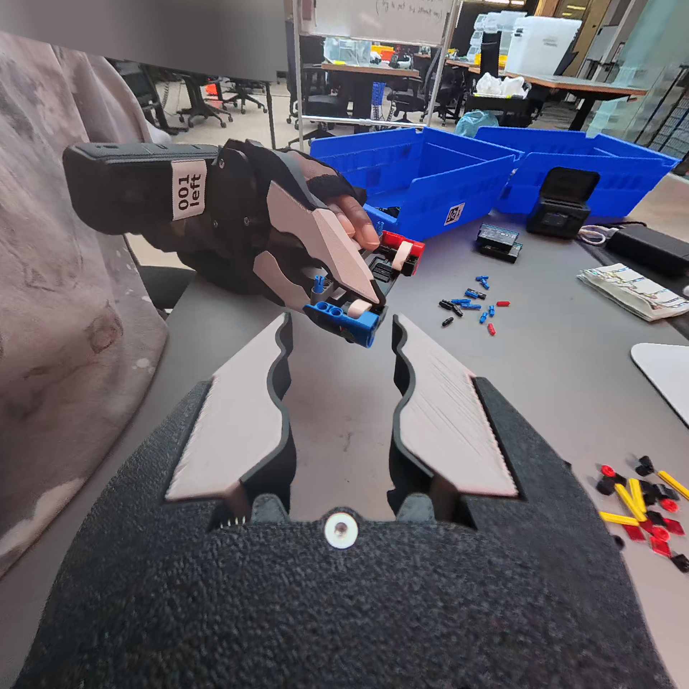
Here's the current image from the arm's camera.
The distance between the lens and the spot at (13, 644) is 14.1 centimeters.
Measured from the camera, the farther of the spot at (21, 262) and the spot at (224, 276) is the spot at (224, 276).
Depth comparison of the spot at (415, 490) and the spot at (294, 113): the farther is the spot at (294, 113).
Of the spot at (313, 4) and the spot at (677, 594), the camera is farther from the spot at (313, 4).
The distance separating the spot at (415, 490) and the spot at (313, 4) is roughly 260.1 centimeters.
